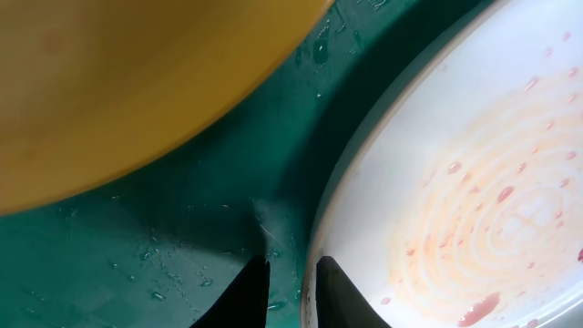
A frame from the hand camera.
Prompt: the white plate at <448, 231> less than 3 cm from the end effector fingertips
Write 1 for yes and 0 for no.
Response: 0

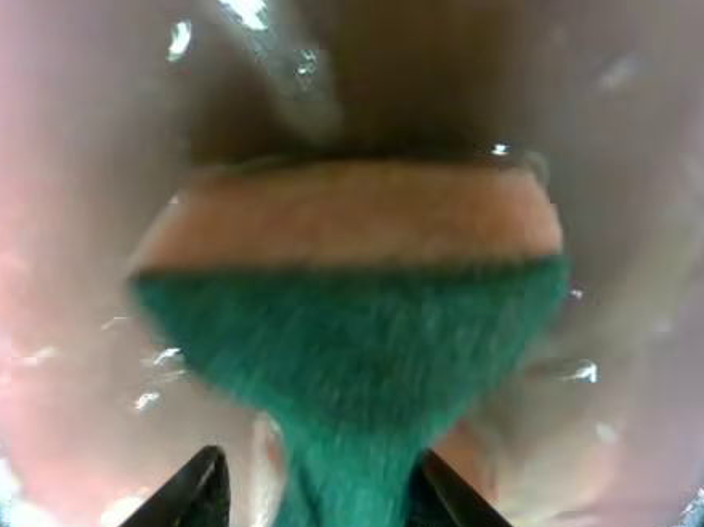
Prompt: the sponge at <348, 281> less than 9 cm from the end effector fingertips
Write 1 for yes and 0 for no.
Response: 1

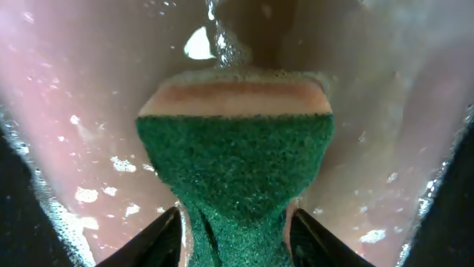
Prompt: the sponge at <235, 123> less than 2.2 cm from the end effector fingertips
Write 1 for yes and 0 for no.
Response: 0

